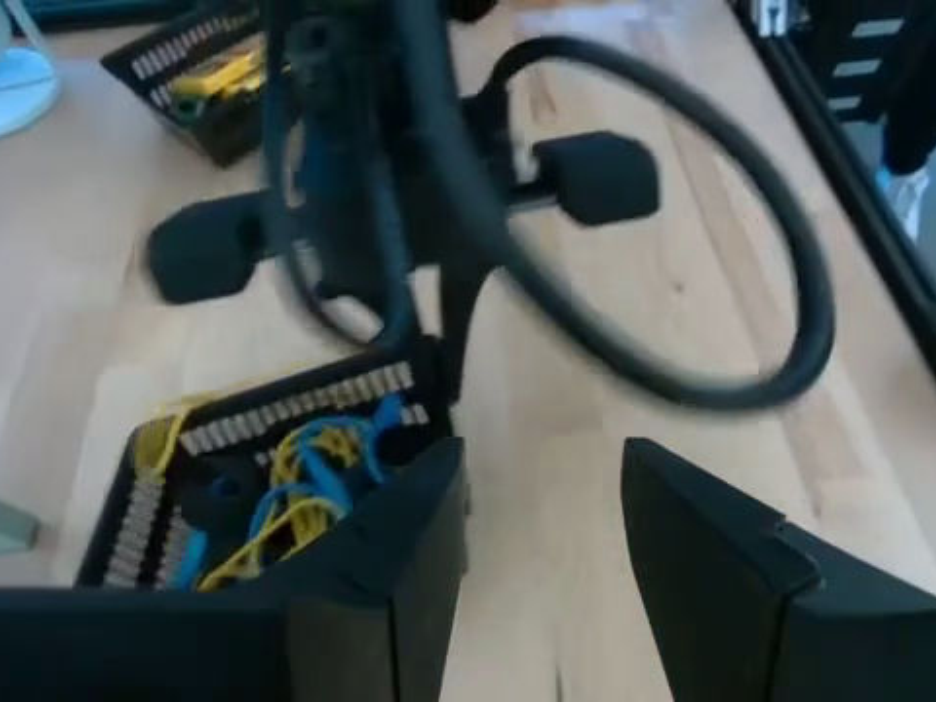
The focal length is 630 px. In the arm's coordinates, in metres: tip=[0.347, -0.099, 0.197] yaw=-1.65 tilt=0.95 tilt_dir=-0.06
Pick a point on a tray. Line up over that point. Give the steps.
Tray: at (273, 498)
Going straight down, the gripper lands at: (521, 662)
Error right in the image ≈ -0.110 m
Error up in the image ≈ 0.060 m
Image right, in the arm's axes = (cos(yaw), sin(yaw)) = (cos(-1.65), sin(-1.65)) = (-0.079, -0.997)
Image up, in the arm's axes = (-sin(yaw), cos(yaw)) = (0.997, -0.079)
Move = error right · image right + error up · image up = -0.110 · (-0.079, -0.997) + 0.060 · (0.997, -0.079) = (0.069, 0.105) m
New position = tip + move = (0.347, -0.099) + (0.069, 0.105) = (0.416, 0.006) m
Length of the move = √(0.069² + 0.105²) = 0.126 m
Lined up to begin with (within 0.02 m)? 0.126 ≥ 0.02, so no
